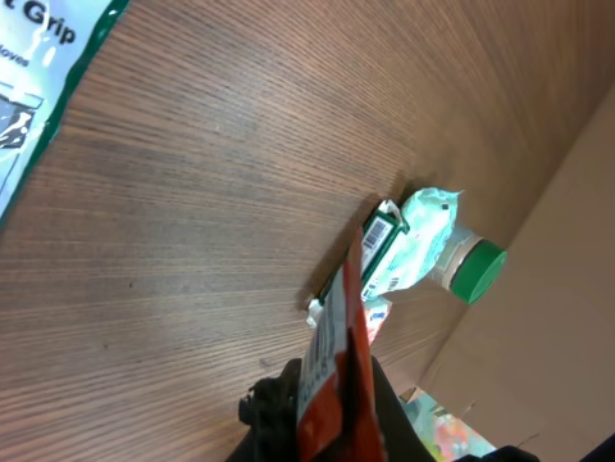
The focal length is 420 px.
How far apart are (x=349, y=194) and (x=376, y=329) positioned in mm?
180

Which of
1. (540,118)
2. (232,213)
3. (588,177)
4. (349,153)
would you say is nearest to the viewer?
(232,213)

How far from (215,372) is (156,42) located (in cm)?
23.0

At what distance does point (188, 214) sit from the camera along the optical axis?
0.703 feet

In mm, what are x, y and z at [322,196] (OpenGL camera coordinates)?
(10, 23, -285)

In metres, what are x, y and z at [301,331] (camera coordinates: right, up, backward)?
(-0.005, -0.090, -0.372)

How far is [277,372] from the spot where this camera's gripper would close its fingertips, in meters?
0.301

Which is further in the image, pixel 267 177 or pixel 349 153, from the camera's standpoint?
pixel 349 153

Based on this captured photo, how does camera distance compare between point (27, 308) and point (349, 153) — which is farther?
point (349, 153)

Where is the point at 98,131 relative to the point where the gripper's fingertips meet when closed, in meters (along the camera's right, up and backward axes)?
(-0.085, 0.072, -0.068)

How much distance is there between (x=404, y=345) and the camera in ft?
2.150

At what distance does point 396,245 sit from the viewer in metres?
0.339

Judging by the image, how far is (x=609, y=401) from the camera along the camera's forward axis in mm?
717

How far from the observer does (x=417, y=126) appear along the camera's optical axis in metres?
0.324

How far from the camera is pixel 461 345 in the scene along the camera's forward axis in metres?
0.885

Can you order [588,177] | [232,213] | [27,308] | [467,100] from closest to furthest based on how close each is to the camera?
[27,308] < [232,213] < [467,100] < [588,177]

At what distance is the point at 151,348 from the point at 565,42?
51.7 cm

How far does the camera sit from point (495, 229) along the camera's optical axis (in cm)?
65.9

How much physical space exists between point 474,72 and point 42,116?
31.9cm

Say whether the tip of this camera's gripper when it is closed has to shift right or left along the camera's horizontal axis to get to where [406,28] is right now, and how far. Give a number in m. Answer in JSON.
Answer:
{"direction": "right", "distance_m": 0.056}

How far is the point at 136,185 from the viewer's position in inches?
7.31

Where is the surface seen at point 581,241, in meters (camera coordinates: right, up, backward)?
(0.516, -0.020, -0.746)

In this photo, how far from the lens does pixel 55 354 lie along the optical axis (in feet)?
0.667

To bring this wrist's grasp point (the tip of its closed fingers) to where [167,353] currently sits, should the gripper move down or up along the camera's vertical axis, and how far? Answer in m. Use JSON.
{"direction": "down", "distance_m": 0.041}

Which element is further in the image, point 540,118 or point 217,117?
point 540,118

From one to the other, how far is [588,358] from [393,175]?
0.668m

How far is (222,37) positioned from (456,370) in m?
0.891
